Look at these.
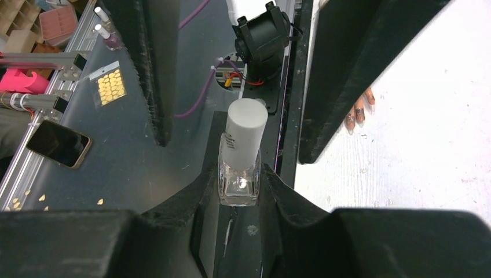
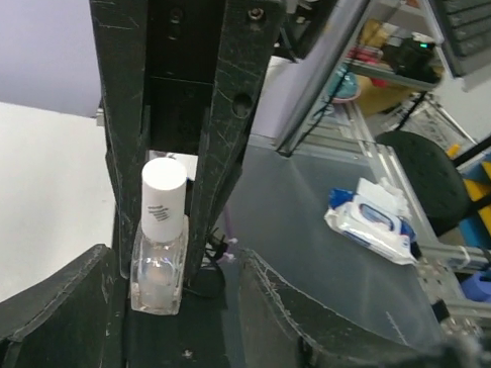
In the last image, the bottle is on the left.
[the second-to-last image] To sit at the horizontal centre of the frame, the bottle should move right.
